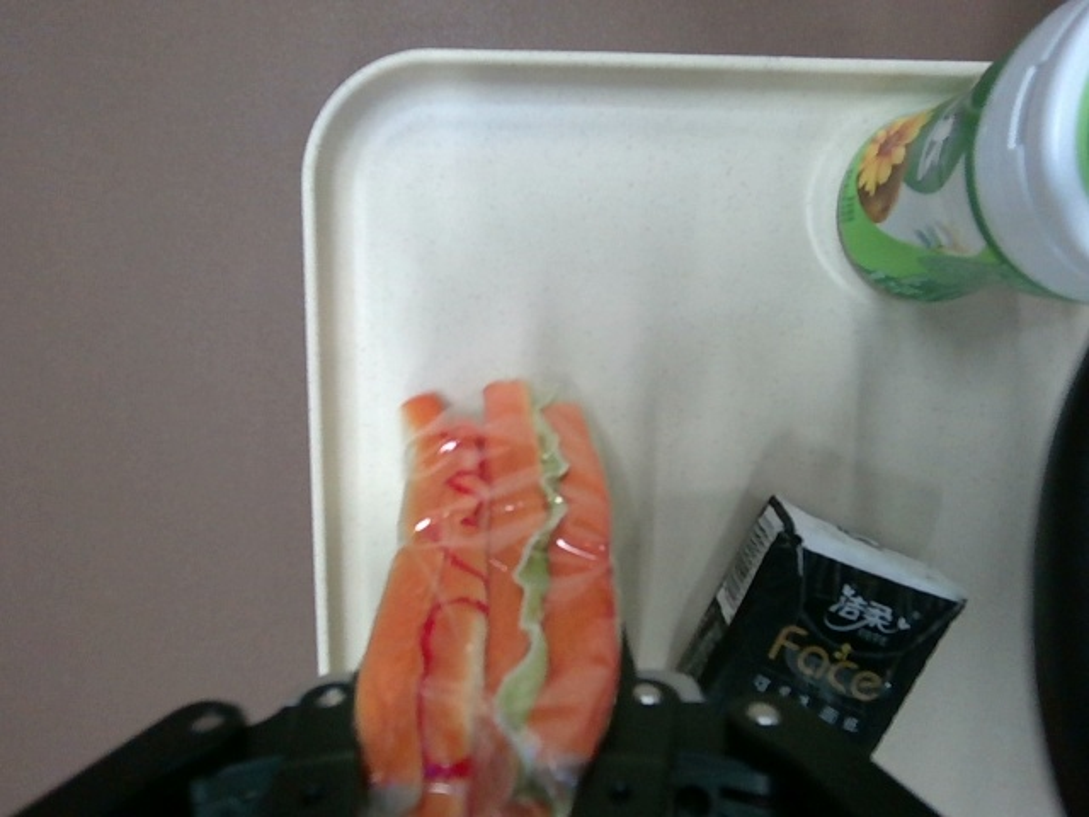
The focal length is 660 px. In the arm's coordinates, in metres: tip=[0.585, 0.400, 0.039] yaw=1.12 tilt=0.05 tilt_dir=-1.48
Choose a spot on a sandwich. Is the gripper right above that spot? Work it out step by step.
Sandwich: at (492, 577)
Spot straight below the gripper: (510, 634)
Gap right in the image ≈ -0.001 m
Gap up in the image ≈ 0.024 m
Image right, in the arm's axes = (cos(yaw), sin(yaw)) = (cos(1.12), sin(1.12)) = (0.436, 0.900)
Image up, in the arm's axes = (-sin(yaw), cos(yaw)) = (-0.900, 0.436)
Move = gap right × image right + gap up × image up = -0.001 × (0.436, 0.900) + 0.024 × (-0.900, 0.436) = (-0.022, 0.010) m
New position = tip + move = (0.585, 0.400) + (-0.022, 0.010) = (0.563, 0.410) m
Length of the move = √((-0.022)² + 0.010²) = 0.024 m
Lined up (within 0.02 m)? 0.024 ≥ 0.02, so no
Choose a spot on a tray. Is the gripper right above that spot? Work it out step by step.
Tray: at (509, 203)
Spot straight below the gripper: (510, 634)
Gap right in the image ≈ -0.002 m
Gap up in the image ≈ 0.105 m
Image right, in the arm's axes = (cos(yaw), sin(yaw)) = (cos(1.12), sin(1.12)) = (0.436, 0.900)
Image up, in the arm's axes = (-sin(yaw), cos(yaw)) = (-0.900, 0.436)
Move = gap right × image right + gap up × image up = -0.002 × (0.436, 0.900) + 0.105 × (-0.900, 0.436) = (-0.095, 0.044) m
New position = tip + move = (0.585, 0.400) + (-0.095, 0.044) = (0.490, 0.444) m
Length of the move = √((-0.095)² + 0.044²) = 0.105 m
Lined up (within 0.02 m)? 0.105 ≥ 0.02, so no
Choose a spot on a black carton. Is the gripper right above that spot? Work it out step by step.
Black carton: at (832, 634)
Spot straight below the gripper: (510, 634)
Gap right in the image ≈ 0.081 m
Gap up in the image ≈ -0.007 m
Image right, in the arm's axes = (cos(yaw), sin(yaw)) = (cos(1.12), sin(1.12)) = (0.436, 0.900)
Image up, in the arm's axes = (-sin(yaw), cos(yaw)) = (-0.900, 0.436)
Move = gap right × image right + gap up × image up = 0.081 × (0.436, 0.900) + (-0.007) × (-0.900, 0.436) = (0.042, 0.070) m
New position = tip + move = (0.585, 0.400) + (0.042, 0.070) = (0.627, 0.470) m
Length of the move = √(0.042² + 0.070²) = 0.082 m
Lined up (within 0.02 m)? 0.082 ≥ 0.02, so no
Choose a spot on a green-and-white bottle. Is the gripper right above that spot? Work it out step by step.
Green-and-white bottle: at (987, 179)
Spot straight below the gripper: (510, 634)
Gap right in the image ≈ 0.088 m
Gap up in the image ≈ 0.097 m
Image right, in the arm's axes = (cos(yaw), sin(yaw)) = (cos(1.12), sin(1.12)) = (0.436, 0.900)
Image up, in the arm's axes = (-sin(yaw), cos(yaw)) = (-0.900, 0.436)
Move = gap right × image right + gap up × image up = 0.088 × (0.436, 0.900) + 0.097 × (-0.900, 0.436) = (-0.049, 0.121) m
New position = tip + move = (0.585, 0.400) + (-0.049, 0.121) = (0.536, 0.521) m
Length of the move = √((-0.049)² + 0.121²) = 0.131 m
Lined up (within 0.02 m)? 0.131 ≥ 0.02, so no
